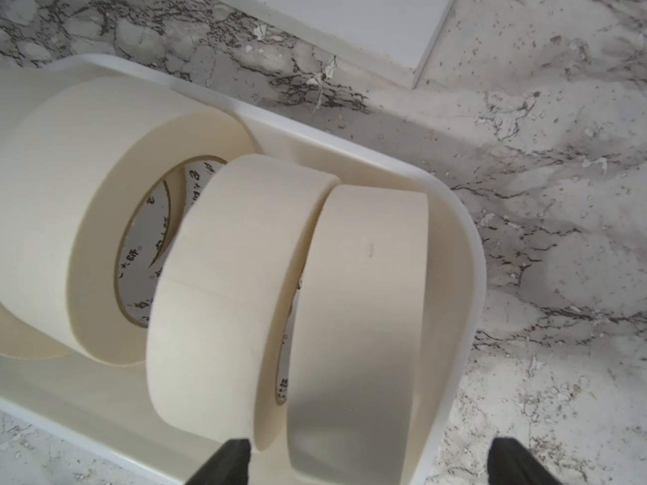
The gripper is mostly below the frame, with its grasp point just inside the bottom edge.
Along the viewing direction, how far away is the roll at <354, 353>?
a. 3.9 in b. 8.6 in c. 18.7 in
a
how far to strafe and how far to raise or lower to aim at the roll at <354, 353>
a. 0.3 in left, 0.9 in up b. 0.3 in left, 0.9 in down
a
